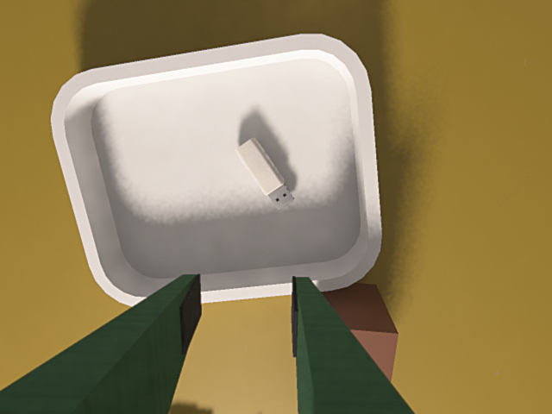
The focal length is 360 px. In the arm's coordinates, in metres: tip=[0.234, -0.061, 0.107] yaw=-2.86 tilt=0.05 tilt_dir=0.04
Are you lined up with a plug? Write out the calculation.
Plug: at (264, 172)
Going straight down, the gripper lands at: (273, 204)
Gap right in the image ≈ -0.005 m
Gap up in the image ≈ 0.021 m
Image right, in the arm's axes = (cos(yaw), sin(yaw)) = (cos(-2.86), sin(-2.86)) = (-0.961, -0.278)
Image up, in the arm's axes = (-sin(yaw), cos(yaw)) = (0.278, -0.961)
Move = gap right × image right + gap up × image up = -0.005 × (-0.961, -0.278) + 0.021 × (0.278, -0.961) = (0.011, -0.019) m
New position = tip + move = (0.234, -0.061) + (0.011, -0.019) = (0.245, -0.080) m
Distance to move = √(0.011² + (-0.019)²) = 0.022 m
Lined up (within 0.02 m)? 0.022 ≥ 0.02, so no
